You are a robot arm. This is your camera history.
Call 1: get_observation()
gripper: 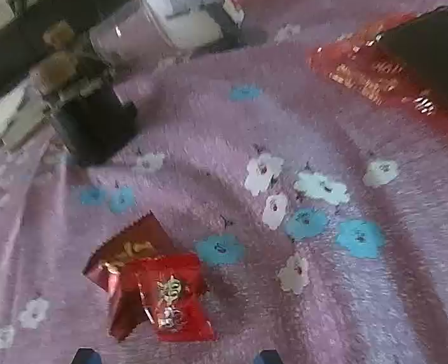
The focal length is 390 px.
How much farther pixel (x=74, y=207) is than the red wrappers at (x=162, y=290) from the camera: 113 millimeters.
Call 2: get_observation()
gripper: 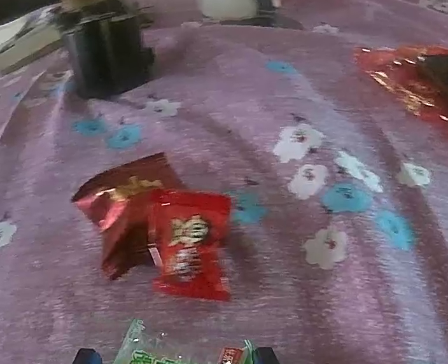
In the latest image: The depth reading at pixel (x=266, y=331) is 129 millimeters.
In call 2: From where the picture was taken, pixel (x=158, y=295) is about 146 millimeters away.
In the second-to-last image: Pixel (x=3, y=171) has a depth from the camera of 412 millimeters.
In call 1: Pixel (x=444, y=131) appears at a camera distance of 185 millimeters.
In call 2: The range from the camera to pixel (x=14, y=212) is 196 millimeters.
